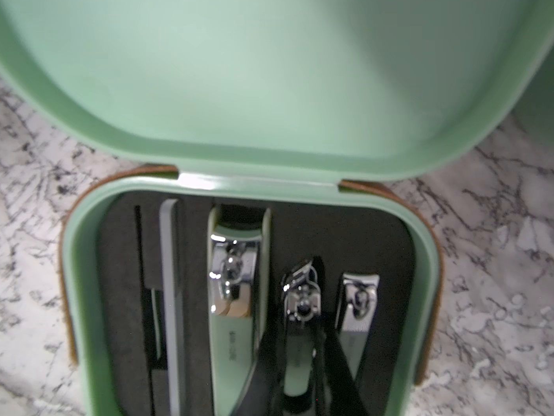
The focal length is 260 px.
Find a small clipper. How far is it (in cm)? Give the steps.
Pixel: (357, 292)
Endpoints: (335, 323), (370, 327)
Size in pixels = √((370 - 335)² + (327 - 323)²) = 35 px
Actual size ≈ 1.1 cm
Distance = focal length · actual size / size in pixels = 260 · 1.1 / 35 = 8.2 cm
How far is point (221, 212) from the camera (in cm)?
7.5
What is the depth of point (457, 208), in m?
0.09
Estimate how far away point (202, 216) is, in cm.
7.5
